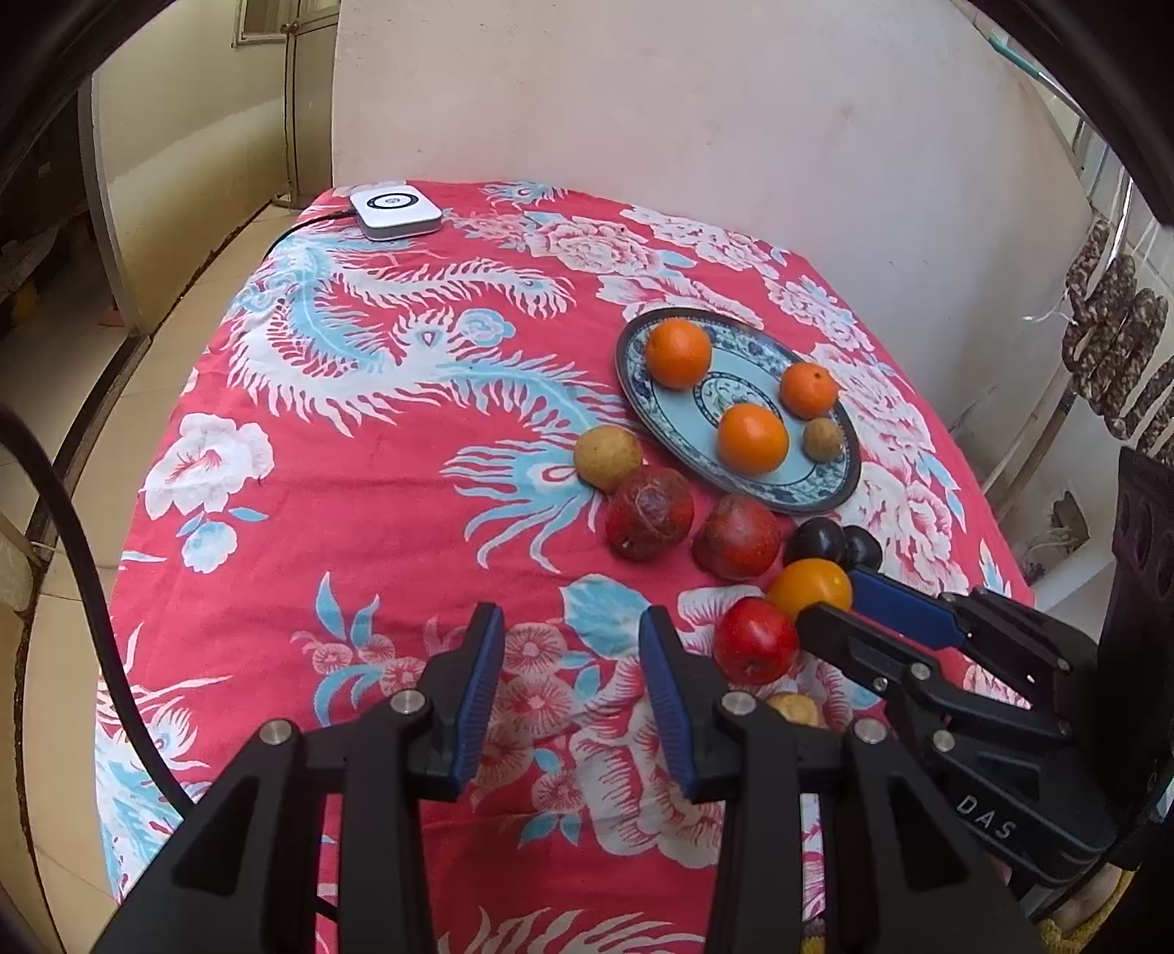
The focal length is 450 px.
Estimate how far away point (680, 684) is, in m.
0.084
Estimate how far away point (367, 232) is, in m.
0.263
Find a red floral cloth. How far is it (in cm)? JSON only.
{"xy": [360, 472], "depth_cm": 16.2}
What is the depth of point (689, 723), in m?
0.074
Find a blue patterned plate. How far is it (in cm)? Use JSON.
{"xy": [748, 365], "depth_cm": 25.4}
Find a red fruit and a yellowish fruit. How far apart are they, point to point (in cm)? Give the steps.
Red fruit: pixel (650, 511), depth ≈ 14.8 cm
Yellowish fruit: pixel (609, 455), depth ≈ 16.5 cm
Gap across the image ≈ 2.4 cm
Depth gap = 16.5 − 14.8 = 1.7 cm
Straight-line distance = √(gap across the image² + depth gap²) = √(2.4² + 1.7²) = 2.9 cm
